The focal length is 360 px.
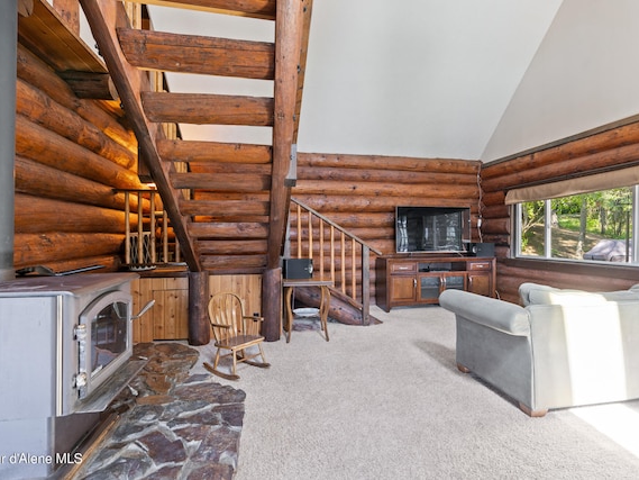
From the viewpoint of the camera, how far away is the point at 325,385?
2802 millimetres

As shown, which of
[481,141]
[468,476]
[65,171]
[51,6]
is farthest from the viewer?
[481,141]

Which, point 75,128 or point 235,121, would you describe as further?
point 75,128

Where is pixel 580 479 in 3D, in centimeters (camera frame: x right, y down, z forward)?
(125, 115, 168)

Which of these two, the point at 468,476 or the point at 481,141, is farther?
the point at 481,141

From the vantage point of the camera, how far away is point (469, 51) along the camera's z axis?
4909 millimetres

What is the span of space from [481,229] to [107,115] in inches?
235

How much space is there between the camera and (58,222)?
2.83 meters

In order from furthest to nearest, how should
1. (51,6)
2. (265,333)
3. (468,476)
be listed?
(265,333) > (51,6) > (468,476)

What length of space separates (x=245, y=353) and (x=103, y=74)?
2.72 m

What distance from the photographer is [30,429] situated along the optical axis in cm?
159

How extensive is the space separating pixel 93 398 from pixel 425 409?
1948 mm

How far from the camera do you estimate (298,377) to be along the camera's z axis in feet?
9.77

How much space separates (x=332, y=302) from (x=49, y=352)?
11.2ft

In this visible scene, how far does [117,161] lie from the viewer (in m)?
3.96

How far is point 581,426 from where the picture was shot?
85.2 inches

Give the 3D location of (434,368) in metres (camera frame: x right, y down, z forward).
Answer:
(1.01, 1.13, 3.12)

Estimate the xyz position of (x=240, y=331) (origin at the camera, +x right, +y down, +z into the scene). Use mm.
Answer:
(-913, 1060, 4165)

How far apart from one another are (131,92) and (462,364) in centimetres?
314

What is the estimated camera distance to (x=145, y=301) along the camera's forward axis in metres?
3.90

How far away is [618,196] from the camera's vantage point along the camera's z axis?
14.0 feet

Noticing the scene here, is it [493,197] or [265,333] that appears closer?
[265,333]

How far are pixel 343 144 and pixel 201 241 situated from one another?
3.02 m
